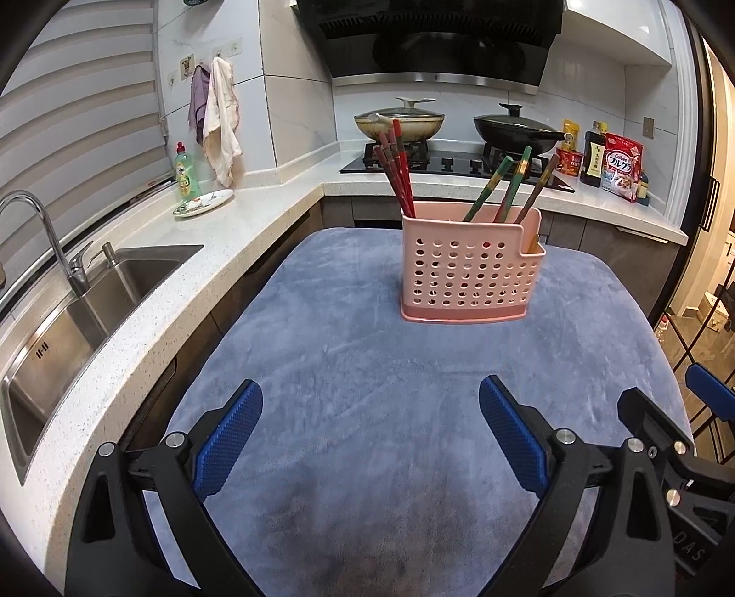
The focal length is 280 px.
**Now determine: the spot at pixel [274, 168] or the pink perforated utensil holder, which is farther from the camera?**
spot at pixel [274, 168]

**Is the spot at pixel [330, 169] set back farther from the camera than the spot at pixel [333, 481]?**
Yep.

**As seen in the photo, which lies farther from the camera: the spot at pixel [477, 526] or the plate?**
plate

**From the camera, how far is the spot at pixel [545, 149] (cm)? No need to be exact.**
72

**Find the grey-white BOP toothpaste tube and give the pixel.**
Not in the image.

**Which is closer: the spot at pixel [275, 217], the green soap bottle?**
spot at pixel [275, 217]

